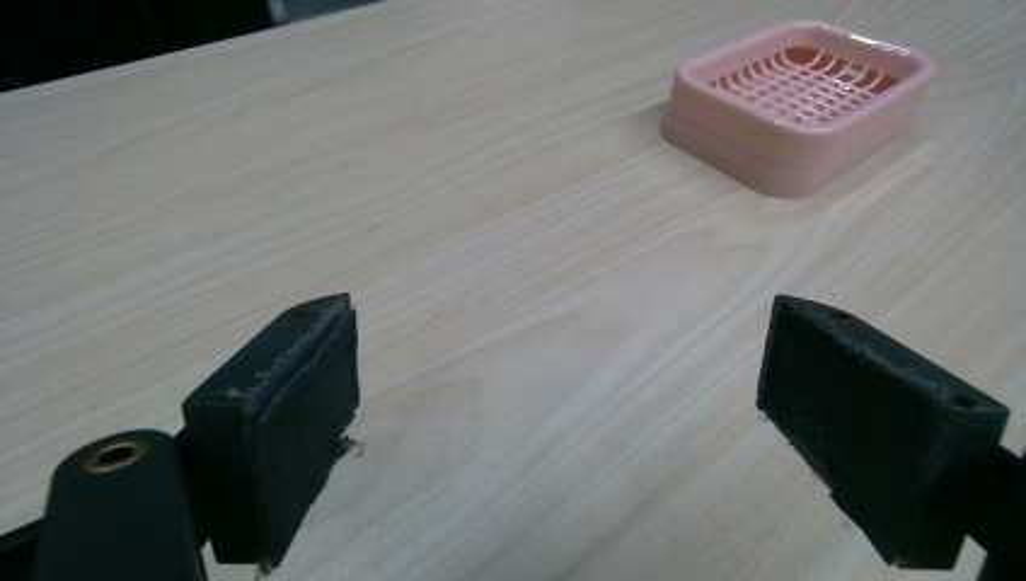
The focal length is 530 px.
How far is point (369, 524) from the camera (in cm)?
14.7
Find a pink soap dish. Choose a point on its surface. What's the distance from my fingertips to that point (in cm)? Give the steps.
Where the fingertips would meet: pixel (557, 325), depth ≈ 11.4 cm
Pink soap dish: pixel (792, 102), depth ≈ 26.7 cm
Forward = object depth - fingertip depth = 26.7 - 11.4 = 15.3 cm
Right of the fingertips ≈ 13.3 cm
Down from the fingertips ≈ -10.4 cm
Distance = sqrt(forward^2 + right^2 + down^2) = sqrt(15.3^2 + 13.3^2 + (-10.4)^2) = 22.8 cm
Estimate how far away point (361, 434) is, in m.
0.165
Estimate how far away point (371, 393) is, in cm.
17.5
